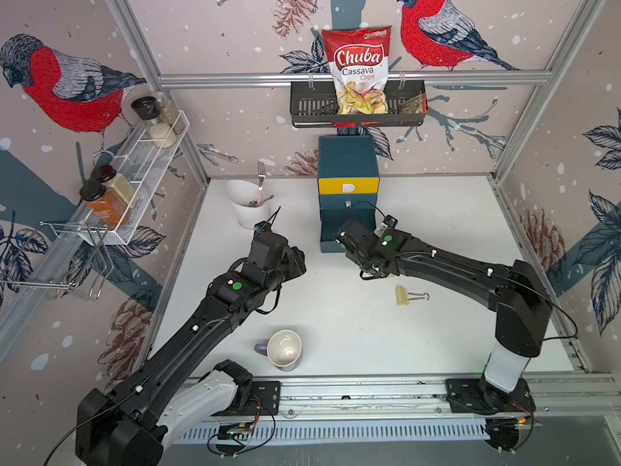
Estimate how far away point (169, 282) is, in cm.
100.8
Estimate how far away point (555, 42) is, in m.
0.893
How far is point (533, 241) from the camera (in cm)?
106.5
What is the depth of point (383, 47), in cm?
81.9
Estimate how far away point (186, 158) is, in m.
1.161
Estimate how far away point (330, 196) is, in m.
0.988
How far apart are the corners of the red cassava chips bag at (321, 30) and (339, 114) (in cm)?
22.1
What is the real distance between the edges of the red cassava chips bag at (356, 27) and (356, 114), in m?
0.220
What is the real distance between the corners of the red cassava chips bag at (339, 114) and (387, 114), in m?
0.142
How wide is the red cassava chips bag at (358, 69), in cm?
15.5
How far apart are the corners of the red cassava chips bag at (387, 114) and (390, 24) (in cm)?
22.8
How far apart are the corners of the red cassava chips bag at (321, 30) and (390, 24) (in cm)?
18.2
